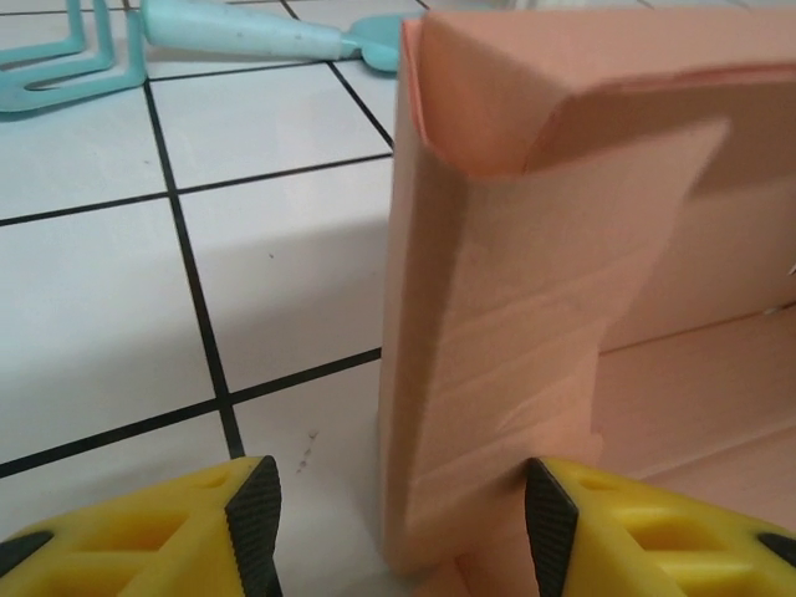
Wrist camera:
1. If the image is turned a quarter turn counterclockwise, does the teal trowel at (203, 25) end up lower or higher than the teal hand fork at (34, 86)?
higher
2. If the next step is grabbing the teal trowel at (203, 25), which way, right or left in the camera image, should the gripper head?
left
